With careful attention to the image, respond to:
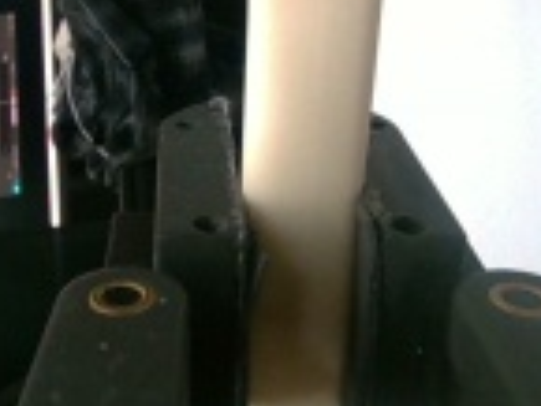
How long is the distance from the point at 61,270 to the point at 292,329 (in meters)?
1.540

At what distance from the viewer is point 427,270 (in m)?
0.083

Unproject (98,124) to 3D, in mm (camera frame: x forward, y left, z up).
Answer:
(1157, 250, 114)

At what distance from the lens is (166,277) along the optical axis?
7.8 centimetres

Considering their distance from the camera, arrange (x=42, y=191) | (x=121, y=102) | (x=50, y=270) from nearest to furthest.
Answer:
1. (x=121, y=102)
2. (x=50, y=270)
3. (x=42, y=191)

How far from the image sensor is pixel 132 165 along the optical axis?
3.910 ft

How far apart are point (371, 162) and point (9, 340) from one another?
5.363ft

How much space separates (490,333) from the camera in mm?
73

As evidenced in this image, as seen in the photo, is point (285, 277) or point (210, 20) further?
point (210, 20)

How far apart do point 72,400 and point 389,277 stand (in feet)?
0.114

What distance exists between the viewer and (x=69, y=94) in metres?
1.187

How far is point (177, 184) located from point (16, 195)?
172.4 cm

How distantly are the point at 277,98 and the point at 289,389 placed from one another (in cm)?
3.2

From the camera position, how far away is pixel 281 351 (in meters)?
0.091

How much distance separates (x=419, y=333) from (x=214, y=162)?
30mm

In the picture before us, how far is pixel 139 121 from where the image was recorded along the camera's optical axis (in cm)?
111.1

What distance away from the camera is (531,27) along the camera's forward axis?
24.5 centimetres

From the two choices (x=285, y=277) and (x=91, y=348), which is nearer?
(x=91, y=348)

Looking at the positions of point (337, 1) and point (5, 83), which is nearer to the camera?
point (337, 1)

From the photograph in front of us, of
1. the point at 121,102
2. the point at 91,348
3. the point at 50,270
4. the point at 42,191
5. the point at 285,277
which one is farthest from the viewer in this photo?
the point at 42,191

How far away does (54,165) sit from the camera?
1659 millimetres

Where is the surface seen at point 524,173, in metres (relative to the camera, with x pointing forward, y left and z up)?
(0.259, -0.078, 0.010)

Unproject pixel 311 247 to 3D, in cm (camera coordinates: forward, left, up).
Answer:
(8.8, -0.4, -0.5)
